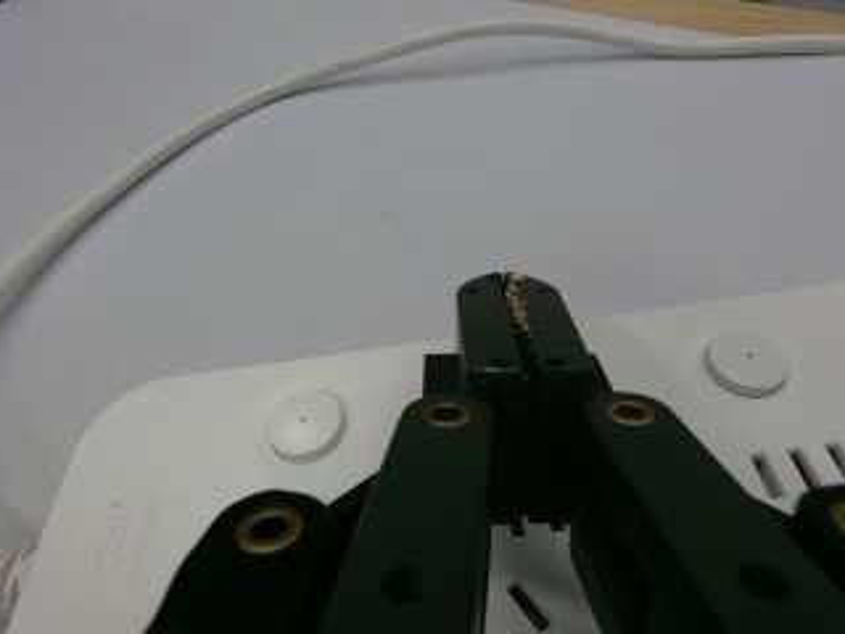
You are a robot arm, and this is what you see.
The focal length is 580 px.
The photo places the round button at a depth of ten centimetres.
